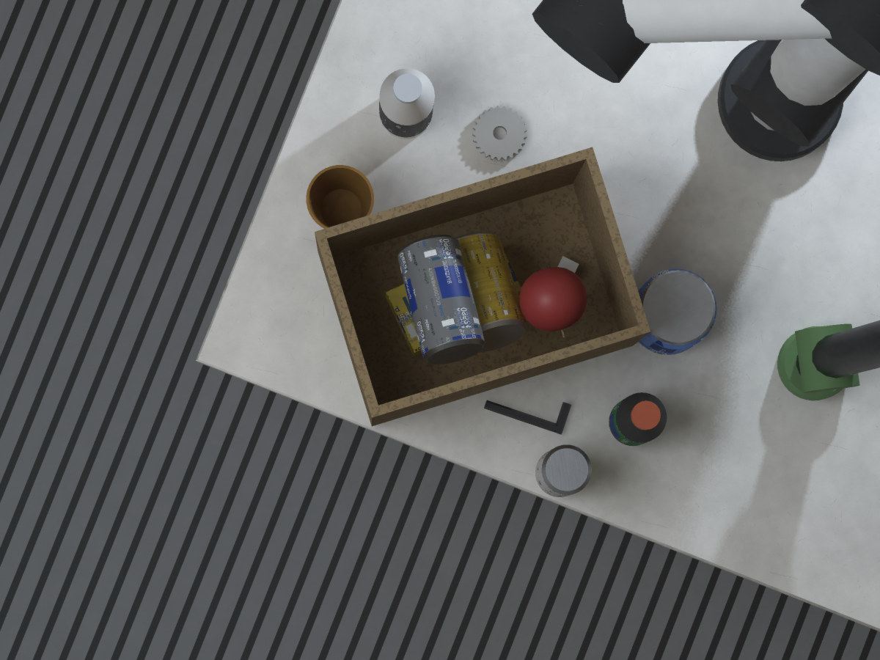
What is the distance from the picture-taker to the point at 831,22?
2.755 metres

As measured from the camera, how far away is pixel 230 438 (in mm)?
4111

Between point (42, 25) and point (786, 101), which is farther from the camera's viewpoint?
point (42, 25)

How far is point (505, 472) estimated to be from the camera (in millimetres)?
3437

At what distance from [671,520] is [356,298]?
1.383 ft

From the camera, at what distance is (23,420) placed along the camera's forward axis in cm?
410.6

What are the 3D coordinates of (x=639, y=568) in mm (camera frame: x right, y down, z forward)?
(260, 312, 4110)

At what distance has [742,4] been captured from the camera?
281.4 cm

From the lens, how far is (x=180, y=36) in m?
4.147

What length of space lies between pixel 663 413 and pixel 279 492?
0.916m

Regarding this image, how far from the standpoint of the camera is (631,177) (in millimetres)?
3463

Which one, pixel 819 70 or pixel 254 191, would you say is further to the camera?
pixel 254 191

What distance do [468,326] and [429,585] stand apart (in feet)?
3.070

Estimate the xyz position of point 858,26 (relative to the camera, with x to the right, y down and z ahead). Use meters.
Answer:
(0.363, -0.264, 2.727)

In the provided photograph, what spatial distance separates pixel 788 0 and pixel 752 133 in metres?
0.651

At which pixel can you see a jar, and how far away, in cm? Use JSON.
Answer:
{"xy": [677, 311], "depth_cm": 332.8}

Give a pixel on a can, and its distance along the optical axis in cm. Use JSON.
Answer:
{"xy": [441, 299], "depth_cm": 323.4}

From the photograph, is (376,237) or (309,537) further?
(309,537)

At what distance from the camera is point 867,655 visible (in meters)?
4.109
